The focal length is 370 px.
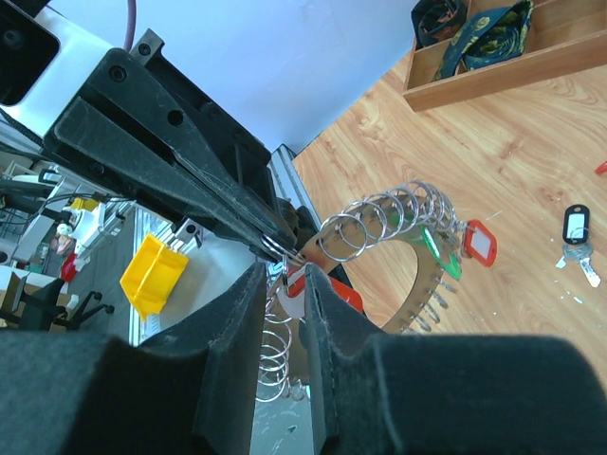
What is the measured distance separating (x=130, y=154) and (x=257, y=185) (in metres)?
0.067

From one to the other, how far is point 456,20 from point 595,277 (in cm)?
41.3

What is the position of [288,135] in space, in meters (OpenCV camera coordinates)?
(-0.027, -0.202, 0.828)

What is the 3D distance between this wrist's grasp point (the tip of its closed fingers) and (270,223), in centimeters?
2.4

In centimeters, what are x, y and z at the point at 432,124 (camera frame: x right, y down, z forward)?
(21.1, -16.0, 58.6)

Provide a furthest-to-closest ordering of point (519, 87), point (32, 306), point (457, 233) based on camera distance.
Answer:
point (32, 306) > point (519, 87) > point (457, 233)

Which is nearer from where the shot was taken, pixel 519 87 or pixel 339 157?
pixel 519 87

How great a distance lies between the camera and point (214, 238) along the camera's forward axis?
0.857 meters

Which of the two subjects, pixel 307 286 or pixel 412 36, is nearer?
pixel 307 286

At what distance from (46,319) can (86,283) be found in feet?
2.814

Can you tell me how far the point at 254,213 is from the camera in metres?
0.162

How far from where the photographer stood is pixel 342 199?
2.110 ft

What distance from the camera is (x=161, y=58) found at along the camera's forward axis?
193 millimetres

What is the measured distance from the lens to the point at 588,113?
0.439m

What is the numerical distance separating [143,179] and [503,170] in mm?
458

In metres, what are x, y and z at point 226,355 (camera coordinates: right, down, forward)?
(-0.015, 0.026, 0.072)

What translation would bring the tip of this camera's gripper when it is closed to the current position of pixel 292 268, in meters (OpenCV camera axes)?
(0.003, 0.000, 0.015)

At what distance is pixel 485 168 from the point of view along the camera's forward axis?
496mm

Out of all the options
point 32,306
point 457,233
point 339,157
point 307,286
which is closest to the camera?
point 307,286

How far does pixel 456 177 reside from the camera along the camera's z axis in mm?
517

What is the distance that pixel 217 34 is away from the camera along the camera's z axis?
25.55 inches

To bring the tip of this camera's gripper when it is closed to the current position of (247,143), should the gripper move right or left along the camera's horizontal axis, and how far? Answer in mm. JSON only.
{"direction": "left", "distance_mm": 25}

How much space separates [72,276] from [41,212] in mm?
3606

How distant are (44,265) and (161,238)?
3.593 metres

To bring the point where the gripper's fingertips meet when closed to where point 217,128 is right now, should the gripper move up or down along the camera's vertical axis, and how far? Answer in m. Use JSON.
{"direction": "up", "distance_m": 0.074}

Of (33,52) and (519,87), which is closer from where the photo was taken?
(33,52)

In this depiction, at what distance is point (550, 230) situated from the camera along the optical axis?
411 millimetres
